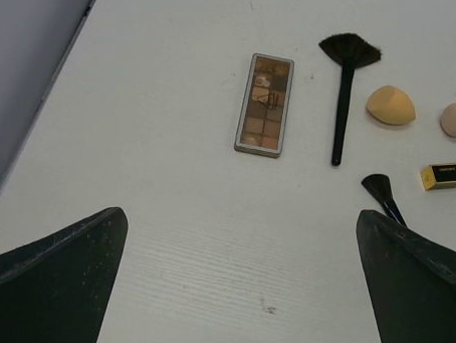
In the camera view, does sliding the brown palette toward the orange sponge mean moving it left or right?

right

Fill the blank with left or right so the sentence is incorrect for the camera view: 'The gripper is not to the ___ of the orange sponge.'

left

